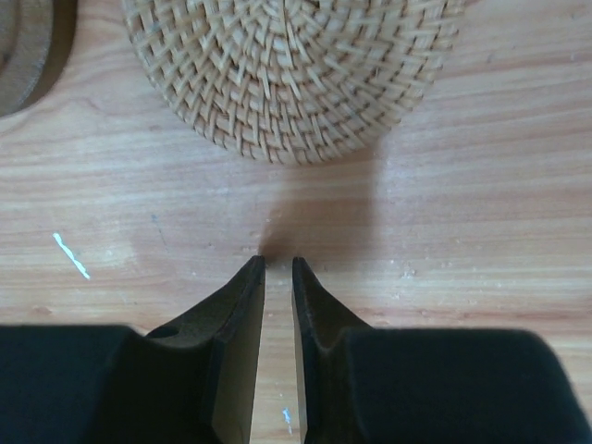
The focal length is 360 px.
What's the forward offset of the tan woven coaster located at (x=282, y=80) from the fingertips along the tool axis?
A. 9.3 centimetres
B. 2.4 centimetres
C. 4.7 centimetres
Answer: B. 2.4 centimetres
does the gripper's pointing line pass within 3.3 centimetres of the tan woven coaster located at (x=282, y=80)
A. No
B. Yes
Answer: A. No
